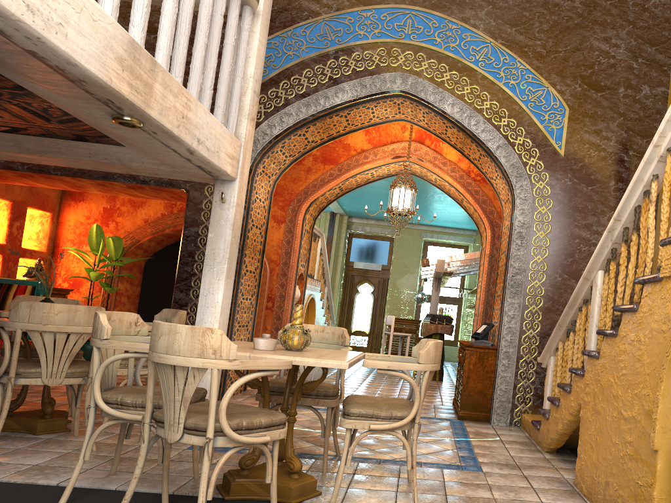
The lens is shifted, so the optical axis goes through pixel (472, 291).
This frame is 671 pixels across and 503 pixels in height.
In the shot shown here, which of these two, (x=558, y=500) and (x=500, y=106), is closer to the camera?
(x=558, y=500)

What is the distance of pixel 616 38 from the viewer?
7.98 m

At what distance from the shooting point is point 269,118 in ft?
24.4

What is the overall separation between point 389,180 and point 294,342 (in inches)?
373

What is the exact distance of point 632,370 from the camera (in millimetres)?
3894

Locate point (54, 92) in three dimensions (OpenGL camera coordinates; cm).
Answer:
(-255, 121, -339)

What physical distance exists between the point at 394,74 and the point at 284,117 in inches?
62.5

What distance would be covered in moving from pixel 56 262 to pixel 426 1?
8.14 m

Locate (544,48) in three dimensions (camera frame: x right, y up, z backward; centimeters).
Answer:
(100, 343, -788)

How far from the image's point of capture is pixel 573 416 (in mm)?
5311

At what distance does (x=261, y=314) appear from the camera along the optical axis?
10469 millimetres

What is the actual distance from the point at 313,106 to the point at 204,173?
2722mm

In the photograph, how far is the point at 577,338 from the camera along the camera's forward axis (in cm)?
561

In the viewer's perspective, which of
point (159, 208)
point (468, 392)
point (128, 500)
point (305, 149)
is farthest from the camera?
point (159, 208)

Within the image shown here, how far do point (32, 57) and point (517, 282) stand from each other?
567cm

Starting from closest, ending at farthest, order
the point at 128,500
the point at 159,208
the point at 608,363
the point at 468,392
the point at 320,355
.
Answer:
the point at 128,500, the point at 320,355, the point at 608,363, the point at 468,392, the point at 159,208

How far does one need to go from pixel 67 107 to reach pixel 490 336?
19.8ft

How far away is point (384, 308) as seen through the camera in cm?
1853

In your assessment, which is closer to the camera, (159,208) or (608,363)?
(608,363)

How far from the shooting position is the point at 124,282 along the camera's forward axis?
10.5 m

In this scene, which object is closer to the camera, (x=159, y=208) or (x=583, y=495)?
(x=583, y=495)

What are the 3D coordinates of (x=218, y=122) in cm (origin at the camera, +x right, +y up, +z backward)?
(-217, 145, -477)

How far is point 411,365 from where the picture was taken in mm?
3899
